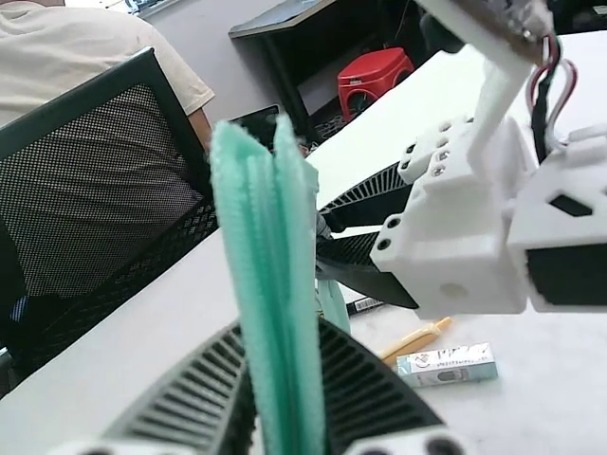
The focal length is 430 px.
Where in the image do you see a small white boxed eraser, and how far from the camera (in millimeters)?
[446, 364], 266 millimeters

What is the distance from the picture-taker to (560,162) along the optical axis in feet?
0.430

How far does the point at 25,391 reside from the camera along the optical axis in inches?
17.63

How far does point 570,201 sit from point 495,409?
0.549 ft

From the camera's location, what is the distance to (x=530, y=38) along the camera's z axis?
0.349 ft

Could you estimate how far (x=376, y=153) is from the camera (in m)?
0.548

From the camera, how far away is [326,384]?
9.6cm

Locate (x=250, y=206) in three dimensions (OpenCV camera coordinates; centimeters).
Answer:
(-1.1, -0.5, 9.2)

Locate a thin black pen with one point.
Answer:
[365,305]

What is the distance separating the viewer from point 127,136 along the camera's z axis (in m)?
0.704

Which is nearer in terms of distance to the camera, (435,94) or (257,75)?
(435,94)

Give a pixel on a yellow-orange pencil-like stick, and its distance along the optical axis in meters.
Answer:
(417,339), 0.299 meters

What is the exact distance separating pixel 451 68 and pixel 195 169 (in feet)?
1.515

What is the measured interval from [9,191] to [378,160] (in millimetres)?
542

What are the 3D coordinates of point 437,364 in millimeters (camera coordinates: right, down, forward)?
(84, 85, 269)

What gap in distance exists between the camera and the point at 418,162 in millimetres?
174

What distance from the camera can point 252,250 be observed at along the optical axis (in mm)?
91

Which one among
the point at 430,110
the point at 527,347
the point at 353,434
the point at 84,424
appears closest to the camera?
the point at 353,434

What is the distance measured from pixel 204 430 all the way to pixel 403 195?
0.133 meters

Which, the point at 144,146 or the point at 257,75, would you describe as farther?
the point at 257,75
